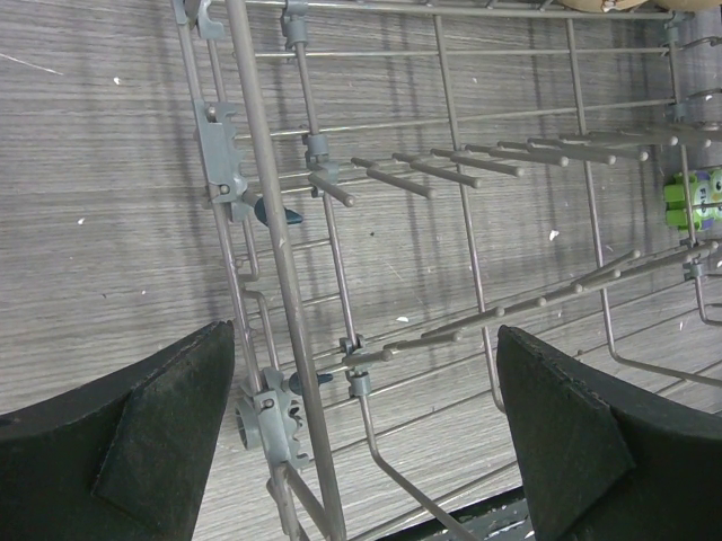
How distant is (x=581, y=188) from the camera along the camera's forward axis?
384 mm

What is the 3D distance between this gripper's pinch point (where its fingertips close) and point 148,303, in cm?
15.5

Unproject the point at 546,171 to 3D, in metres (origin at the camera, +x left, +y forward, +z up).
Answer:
(-0.142, 0.368, 0.075)

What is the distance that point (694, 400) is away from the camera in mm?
458

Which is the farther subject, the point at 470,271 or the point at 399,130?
the point at 470,271

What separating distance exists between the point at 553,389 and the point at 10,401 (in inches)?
9.77

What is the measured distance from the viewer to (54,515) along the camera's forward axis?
0.066 m

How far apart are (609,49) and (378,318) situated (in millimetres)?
290

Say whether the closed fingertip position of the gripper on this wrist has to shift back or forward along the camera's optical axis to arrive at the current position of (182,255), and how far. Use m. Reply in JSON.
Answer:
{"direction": "forward", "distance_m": 0.113}

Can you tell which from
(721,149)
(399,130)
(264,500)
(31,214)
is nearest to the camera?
(31,214)

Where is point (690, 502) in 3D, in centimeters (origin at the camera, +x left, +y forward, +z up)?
(-4.0, 5.8, -2.8)

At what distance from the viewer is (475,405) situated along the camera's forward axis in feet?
1.144

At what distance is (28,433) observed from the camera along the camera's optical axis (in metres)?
0.065

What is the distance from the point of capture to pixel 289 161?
28.5 centimetres

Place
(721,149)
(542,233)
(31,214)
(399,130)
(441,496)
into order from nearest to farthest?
(31,214) < (399,130) < (441,496) < (542,233) < (721,149)

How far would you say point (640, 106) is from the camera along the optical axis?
408 millimetres

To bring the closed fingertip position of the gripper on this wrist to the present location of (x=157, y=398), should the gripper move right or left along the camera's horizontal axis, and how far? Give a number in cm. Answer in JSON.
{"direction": "left", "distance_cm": 4.1}

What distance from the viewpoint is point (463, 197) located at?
322mm

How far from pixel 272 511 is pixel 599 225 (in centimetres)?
32.5

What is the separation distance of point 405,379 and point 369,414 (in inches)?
1.31

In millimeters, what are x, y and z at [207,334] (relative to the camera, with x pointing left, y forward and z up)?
(41, 130, -17)

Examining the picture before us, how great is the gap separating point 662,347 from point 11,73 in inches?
20.11

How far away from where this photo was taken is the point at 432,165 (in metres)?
0.324

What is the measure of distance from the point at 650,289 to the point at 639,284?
0.017 metres

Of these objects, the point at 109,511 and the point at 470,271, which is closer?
the point at 109,511

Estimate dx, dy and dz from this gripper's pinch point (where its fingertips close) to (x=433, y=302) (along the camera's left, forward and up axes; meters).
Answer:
(-0.049, 0.180, -0.003)

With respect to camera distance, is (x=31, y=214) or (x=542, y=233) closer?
(x=31, y=214)
